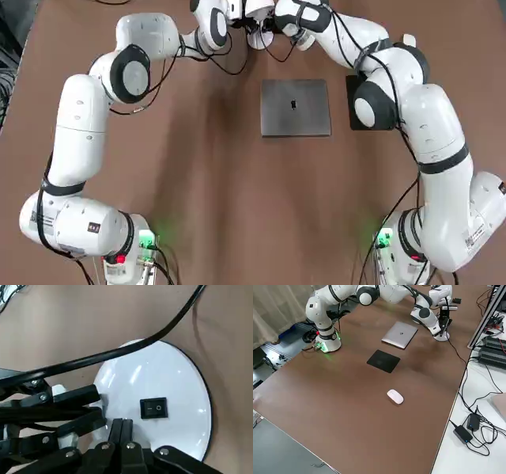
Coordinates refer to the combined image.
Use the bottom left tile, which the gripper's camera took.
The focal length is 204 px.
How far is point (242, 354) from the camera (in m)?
0.14
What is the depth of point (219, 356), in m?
0.16
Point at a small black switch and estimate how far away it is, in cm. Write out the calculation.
Position in the image: (154, 407)
Edges: (153, 398), (154, 418)
Size in pixels = sqrt((154 - 153)^2 + (418 - 398)^2) = 20 px
Physical size: about 1.6 cm
Distance = focal length * physical size / size in pixels = 204 * 1.6 / 20 = 16.3 cm
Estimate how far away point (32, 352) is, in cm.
38.6
